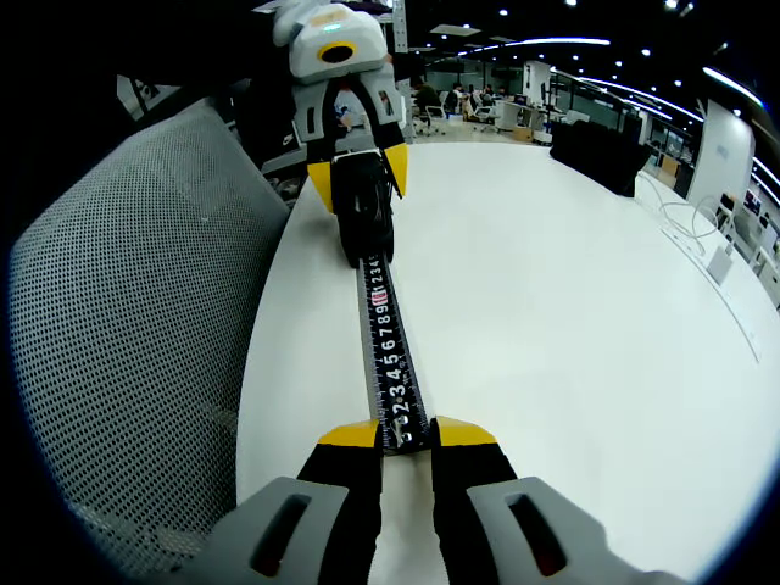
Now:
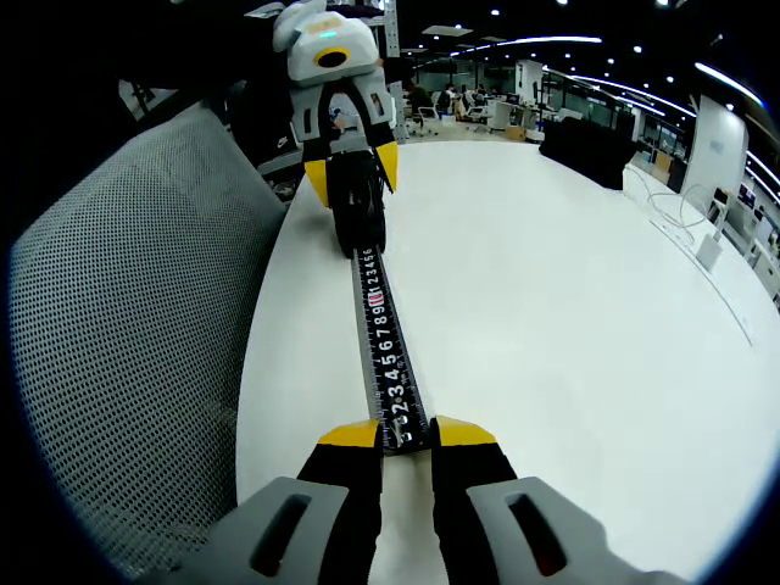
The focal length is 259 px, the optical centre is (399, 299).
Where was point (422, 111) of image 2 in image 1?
[429, 110]
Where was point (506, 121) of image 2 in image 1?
[513, 121]
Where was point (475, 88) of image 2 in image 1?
[483, 88]
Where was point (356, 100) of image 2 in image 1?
[363, 98]
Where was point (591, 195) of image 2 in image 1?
[602, 201]
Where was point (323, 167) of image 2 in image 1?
[327, 170]
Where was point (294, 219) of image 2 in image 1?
[297, 223]
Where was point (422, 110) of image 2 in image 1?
[429, 109]
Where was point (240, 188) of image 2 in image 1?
[243, 188]
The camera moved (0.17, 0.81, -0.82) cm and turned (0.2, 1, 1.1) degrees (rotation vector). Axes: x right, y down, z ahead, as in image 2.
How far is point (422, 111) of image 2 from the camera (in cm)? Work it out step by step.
In image 1: (429, 110)
Lens distortion: too large to triangulate
Depth by eye ≈ 315.4 cm
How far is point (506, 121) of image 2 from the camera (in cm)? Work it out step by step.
In image 1: (513, 121)
Lens distortion: too large to triangulate
Depth by eye ≈ 333.0 cm
